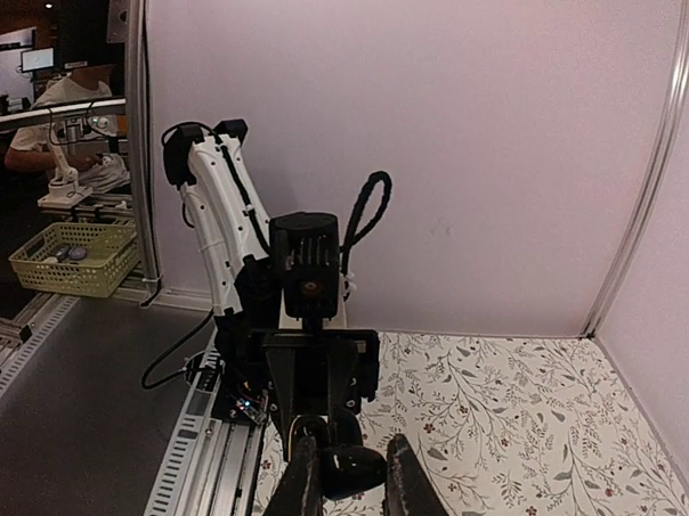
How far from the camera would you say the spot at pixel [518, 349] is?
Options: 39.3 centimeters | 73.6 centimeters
73.6 centimeters

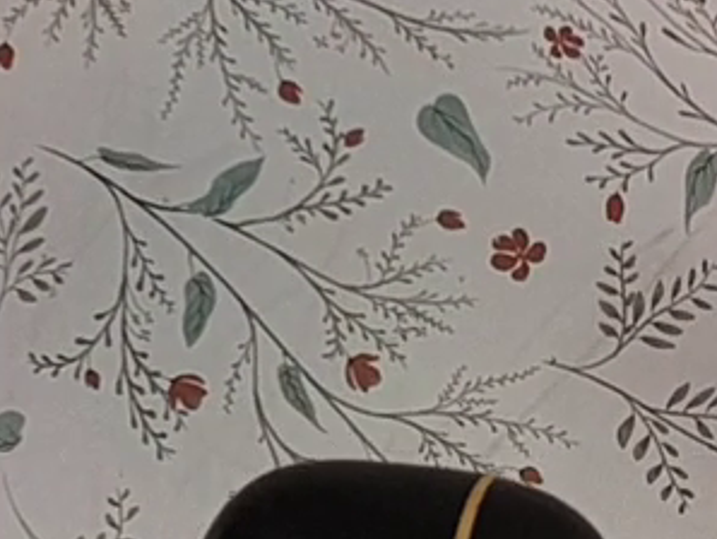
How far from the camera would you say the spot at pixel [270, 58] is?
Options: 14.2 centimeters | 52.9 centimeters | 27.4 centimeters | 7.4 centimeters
27.4 centimeters

